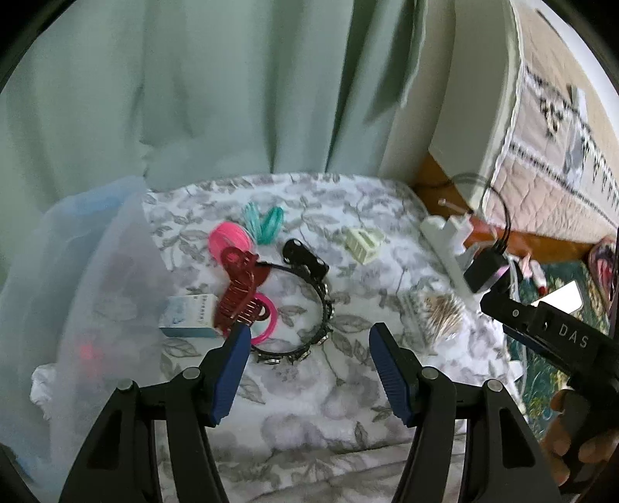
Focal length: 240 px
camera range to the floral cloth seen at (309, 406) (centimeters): 21.4
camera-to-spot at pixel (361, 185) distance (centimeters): 47.7
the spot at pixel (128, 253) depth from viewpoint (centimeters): 16.9
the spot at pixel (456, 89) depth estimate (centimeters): 27.5
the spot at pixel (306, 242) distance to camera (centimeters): 36.1
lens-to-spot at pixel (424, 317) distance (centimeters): 26.4
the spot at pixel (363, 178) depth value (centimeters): 49.3
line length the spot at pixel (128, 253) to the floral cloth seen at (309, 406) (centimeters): 22.9
